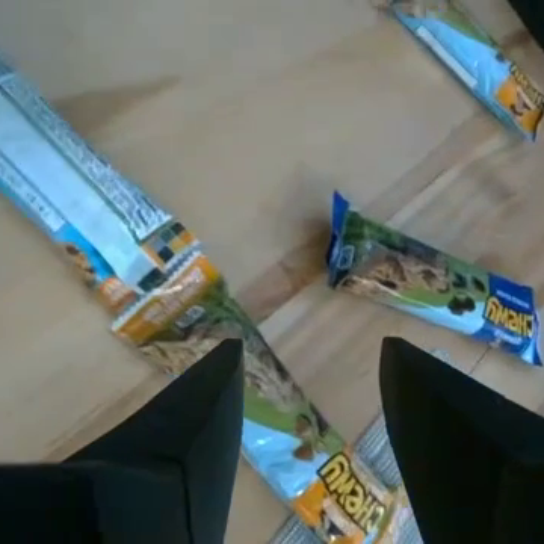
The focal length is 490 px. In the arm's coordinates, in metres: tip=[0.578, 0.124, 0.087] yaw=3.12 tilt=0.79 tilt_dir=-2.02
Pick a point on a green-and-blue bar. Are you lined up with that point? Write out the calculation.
Green-and-blue bar: pixel (293, 438)
Going straight down, the gripper lands at: (207, 392)
Error right in the image: about 0.027 m
Error up in the image: about -0.016 m
Image right, in the arm's axes = (cos(yaw), sin(yaw)) = (cos(3.12), sin(3.12)) = (-1.000, 0.022)
Image up, in the arm's axes = (-sin(yaw), cos(yaw)) = (-0.022, -1.000)
Move = error right * image right + error up * image up = 0.027 * (-1.000, 0.022) + (-0.016) * (-0.022, -1.000) = (-0.027, 0.017) m
New position = tip + move = (0.578, 0.124) + (-0.027, 0.017) = (0.551, 0.141) m
Length of the move = sqrt((-0.027)^2 + 0.017^2) = 0.032 m
Lined up (within 0.02 m)? 0.032 >= 0.02, so no
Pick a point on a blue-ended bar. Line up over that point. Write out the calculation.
Blue-ended bar: pixel (437, 287)
Going straight down, the gripper lands at: (207, 392)
Error right in the image: about 0.097 m
Error up in the image: about 0.047 m
Image right, in the arm's axes = (cos(yaw), sin(yaw)) = (cos(3.12), sin(3.12)) = (-1.000, 0.022)
Image up, in the arm's axes = (-sin(yaw), cos(yaw)) = (-0.022, -1.000)
Move = error right * image right + error up * image up = 0.097 * (-1.000, 0.022) + 0.047 * (-0.022, -1.000) = (-0.098, -0.045) m
New position = tip + move = (0.578, 0.124) + (-0.098, -0.045) = (0.480, 0.079) m
Length of the move = sqrt((-0.098)^2 + (-0.045)^2) = 0.108 m
Lined up before moving (within 0.02 m)? 0.108 >= 0.02, so no
